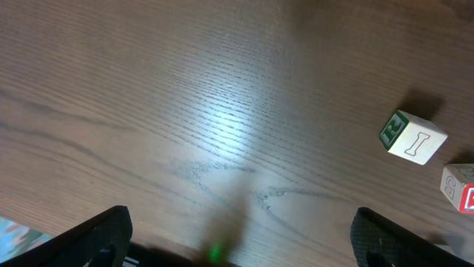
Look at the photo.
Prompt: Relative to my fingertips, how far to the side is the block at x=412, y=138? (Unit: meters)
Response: Right by 0.13 m

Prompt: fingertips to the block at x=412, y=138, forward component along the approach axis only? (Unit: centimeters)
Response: ~9 cm

